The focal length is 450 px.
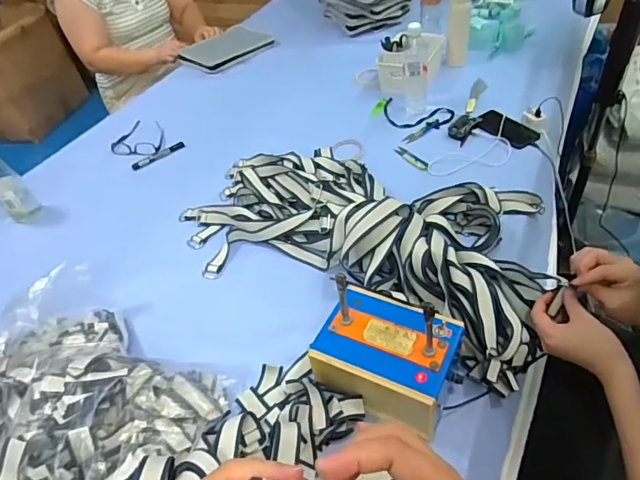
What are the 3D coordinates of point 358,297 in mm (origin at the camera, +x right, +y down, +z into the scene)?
(56, 83, 656)

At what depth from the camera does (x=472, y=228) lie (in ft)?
2.86

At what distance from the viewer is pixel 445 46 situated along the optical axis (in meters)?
1.37

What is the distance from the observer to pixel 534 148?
3.384ft

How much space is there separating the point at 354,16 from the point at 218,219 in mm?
1020

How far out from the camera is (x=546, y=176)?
3.305 ft

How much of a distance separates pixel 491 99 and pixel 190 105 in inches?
36.26

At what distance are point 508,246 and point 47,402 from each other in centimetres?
76.1

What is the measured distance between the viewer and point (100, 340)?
0.74m

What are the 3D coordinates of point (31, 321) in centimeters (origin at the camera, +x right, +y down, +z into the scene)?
(-45.2, 12.9, 75.0)

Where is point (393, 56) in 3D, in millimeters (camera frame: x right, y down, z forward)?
(206, -508, 1245)

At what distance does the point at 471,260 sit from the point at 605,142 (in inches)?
51.87

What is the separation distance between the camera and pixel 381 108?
49.23 inches

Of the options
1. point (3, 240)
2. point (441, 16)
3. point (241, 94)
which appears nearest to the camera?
point (3, 240)

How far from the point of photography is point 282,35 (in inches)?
64.42

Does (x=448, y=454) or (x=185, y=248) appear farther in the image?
(x=185, y=248)

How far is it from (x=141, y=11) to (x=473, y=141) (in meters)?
1.37

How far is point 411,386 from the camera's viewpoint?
0.56 metres

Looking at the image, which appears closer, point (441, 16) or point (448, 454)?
point (448, 454)

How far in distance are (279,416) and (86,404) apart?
0.24m

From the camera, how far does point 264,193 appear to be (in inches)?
38.73

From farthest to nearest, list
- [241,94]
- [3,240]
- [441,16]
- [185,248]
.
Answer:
[241,94] > [441,16] > [3,240] > [185,248]

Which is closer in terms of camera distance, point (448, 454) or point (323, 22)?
point (448, 454)
